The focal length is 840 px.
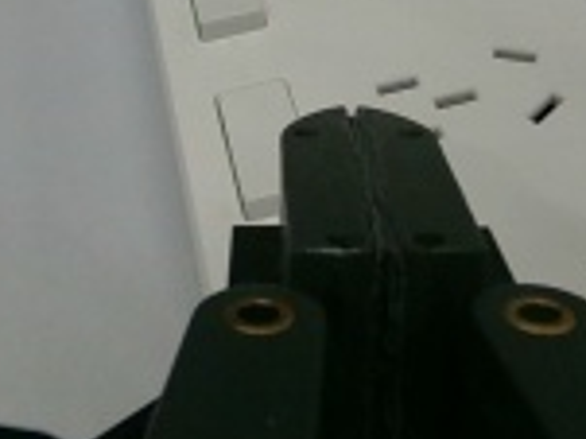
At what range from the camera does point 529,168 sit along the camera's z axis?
0.465ft

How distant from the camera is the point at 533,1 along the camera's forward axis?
163 mm

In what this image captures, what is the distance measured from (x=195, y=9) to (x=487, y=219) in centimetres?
7.3

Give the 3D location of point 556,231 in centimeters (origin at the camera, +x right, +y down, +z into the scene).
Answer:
(4.2, 0.2, 13.5)

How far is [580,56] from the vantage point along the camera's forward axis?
154 mm

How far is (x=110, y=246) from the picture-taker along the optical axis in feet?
0.56

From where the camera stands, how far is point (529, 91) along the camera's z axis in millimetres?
151

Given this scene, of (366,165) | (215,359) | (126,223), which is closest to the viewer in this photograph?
(215,359)

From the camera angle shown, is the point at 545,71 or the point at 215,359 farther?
the point at 545,71

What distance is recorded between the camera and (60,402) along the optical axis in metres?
0.15

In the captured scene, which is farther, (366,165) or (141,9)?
(141,9)

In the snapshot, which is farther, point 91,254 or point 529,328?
point 91,254

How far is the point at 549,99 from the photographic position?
0.15 m

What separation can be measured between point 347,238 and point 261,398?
0.02 meters

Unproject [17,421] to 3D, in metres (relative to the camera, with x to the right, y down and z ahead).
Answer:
(-0.049, 0.035, 0.152)

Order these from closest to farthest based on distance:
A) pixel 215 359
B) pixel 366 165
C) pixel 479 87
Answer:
pixel 215 359 < pixel 366 165 < pixel 479 87

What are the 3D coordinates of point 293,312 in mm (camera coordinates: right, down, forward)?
(0, 8, 74)

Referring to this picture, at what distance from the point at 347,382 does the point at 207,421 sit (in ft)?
0.07

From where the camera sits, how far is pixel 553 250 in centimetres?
13.3

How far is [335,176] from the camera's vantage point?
0.09 meters

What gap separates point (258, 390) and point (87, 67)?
14.9 cm
